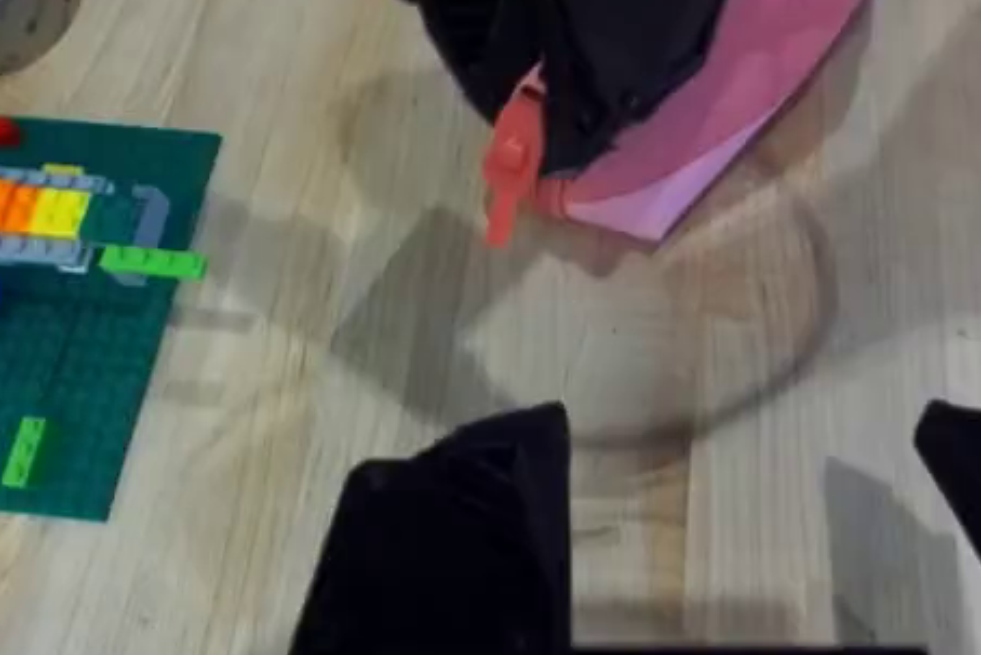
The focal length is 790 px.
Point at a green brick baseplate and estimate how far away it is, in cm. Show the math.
Position in the image: (176, 264)
Edges: (100, 257), (205, 267)
Span in the image = sqrt((205 - 100)^2 + (267 - 257)^2) = 105 px
Real span ≈ 3.3 cm
Distance from the camera = focal length * real span / span in the image = 790 * 3.3 / 105 = 24.8 cm
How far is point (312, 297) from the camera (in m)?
0.301
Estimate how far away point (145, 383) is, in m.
0.288
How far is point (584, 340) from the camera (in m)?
0.294
